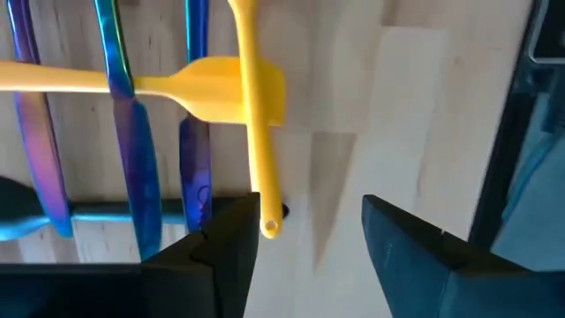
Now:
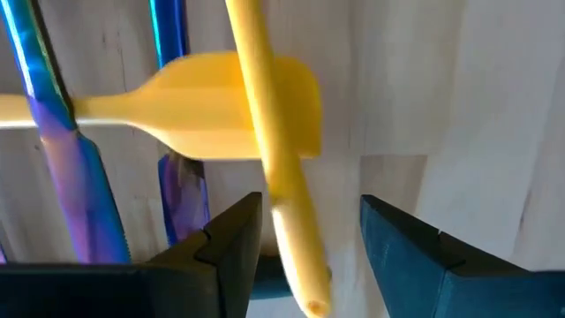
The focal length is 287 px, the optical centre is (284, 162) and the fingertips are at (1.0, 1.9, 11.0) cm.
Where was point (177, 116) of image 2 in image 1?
[198, 93]
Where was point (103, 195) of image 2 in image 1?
[147, 141]
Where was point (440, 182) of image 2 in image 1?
[364, 153]
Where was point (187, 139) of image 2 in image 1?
[203, 108]
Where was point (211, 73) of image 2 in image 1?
[221, 68]
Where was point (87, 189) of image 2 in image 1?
[138, 136]
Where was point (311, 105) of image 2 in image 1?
[280, 93]
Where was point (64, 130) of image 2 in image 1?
[126, 96]
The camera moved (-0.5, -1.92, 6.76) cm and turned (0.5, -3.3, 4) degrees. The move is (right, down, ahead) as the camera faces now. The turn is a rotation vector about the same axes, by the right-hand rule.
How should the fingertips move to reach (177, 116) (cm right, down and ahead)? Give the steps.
Match in image 1: (198, 93)
Lens distortion: small
Corrected for the turn = (198, 93) rotated by (-0.5, 3.3, -4) degrees = (211, 102)
Disparity in x = 211 - 177 = 34 px
Pixels from centre = 211 - 284 = -73 px
Depth = (focal length * move right - pixels from centre * move ahead) / disparity = (287 * (-0.5) - (-73) * 6.76) / 34 = (-143.5 - (-493.48)) / 34 = 349.98 / 34 = 10.3 cm
Right of the camera = (x - centre x) * depth / focal length = (177 - 284) * 10.3 / 287 = -3.8 cm
Down from the camera = (y - centre y) * depth / focal length = (116 - 162) * 10.3 / 287 = -1.7 cm
From the fingertips = (right, down, depth) - fingertips = (-3.8, -1.7, 10.3) - (1.0, 1.9, 11.0) = (-4.8, -3.6, -0.7) cm
Between the fingers? no
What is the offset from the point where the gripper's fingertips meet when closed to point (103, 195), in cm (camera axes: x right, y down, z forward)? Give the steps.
Match in image 1: (147, 141)
Lens distortion: small
Corrected for the turn = (147, 141) rotated by (-0.5, 3.3, -4) degrees = (166, 153)
Disparity in x = 166 - 103 = 63 px
Pixels from centre = 166 - 284 = -118 px
Depth = (focal length * move right - pixels from centre * move ahead) / disparity = (287 * (-0.5) - (-118) * 6.76) / 63 = (-143.5 - (-797.68)) / 63 = 654.18 / 63 = 10.4 cm
Right of the camera = (x - centre x) * depth / focal length = (103 - 284) * 10.4 / 287 = -6.6 cm
Down from the camera = (y - centre y) * depth / focal length = (195 - 162) * 10.4 / 287 = 1.2 cm
From the fingertips = (right, down, depth) - fingertips = (-6.6, 1.2, 10.4) - (1.0, 1.9, 11.0) = (-7.6, -0.7, -0.6) cm
Between the fingers? no
